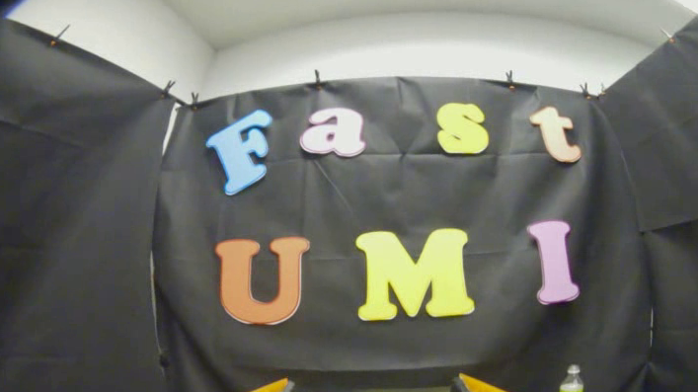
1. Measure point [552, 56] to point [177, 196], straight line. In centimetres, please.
218.8 centimetres
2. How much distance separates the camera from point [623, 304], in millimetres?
722 millimetres
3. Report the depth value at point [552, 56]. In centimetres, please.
151.5 centimetres
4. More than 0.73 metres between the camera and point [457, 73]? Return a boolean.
true
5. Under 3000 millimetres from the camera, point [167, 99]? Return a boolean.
true
